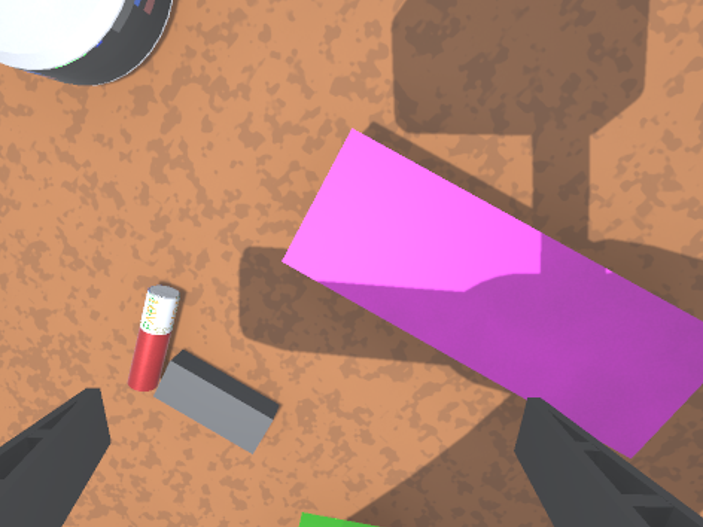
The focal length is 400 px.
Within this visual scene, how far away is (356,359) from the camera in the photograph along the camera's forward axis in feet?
0.600

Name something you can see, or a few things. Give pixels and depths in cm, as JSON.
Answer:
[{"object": "battery", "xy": [154, 337], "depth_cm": 17.2}, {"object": "block", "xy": [502, 296], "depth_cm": 13.9}]

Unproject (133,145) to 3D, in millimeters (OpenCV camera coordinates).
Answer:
(-97, -53, 168)

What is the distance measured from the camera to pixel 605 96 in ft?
0.510

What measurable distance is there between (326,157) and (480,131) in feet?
0.198

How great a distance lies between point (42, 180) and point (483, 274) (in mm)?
197

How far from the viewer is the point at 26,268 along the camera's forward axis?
0.602ft

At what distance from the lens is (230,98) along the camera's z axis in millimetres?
162

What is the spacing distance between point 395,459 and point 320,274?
109 mm

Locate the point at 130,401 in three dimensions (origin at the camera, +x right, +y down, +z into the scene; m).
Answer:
(-0.116, 0.072, 0.196)

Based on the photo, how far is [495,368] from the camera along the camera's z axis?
5.67 inches

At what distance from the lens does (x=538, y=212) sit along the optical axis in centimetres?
16.5

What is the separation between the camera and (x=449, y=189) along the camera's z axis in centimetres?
13.2

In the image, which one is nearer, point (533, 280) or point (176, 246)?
point (533, 280)

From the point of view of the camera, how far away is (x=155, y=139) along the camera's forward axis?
6.57 inches

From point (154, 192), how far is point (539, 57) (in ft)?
0.541
